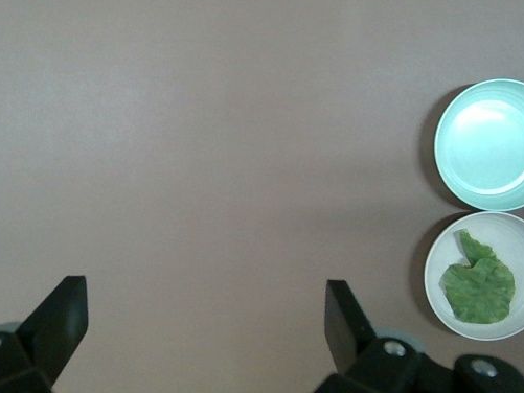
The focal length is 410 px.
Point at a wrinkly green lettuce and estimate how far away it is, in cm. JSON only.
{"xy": [481, 287], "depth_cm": 60.7}
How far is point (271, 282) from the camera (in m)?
0.622
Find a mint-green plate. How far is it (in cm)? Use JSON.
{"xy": [499, 134], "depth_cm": 61.5}
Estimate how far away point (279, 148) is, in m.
0.615
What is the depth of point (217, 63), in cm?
60.9
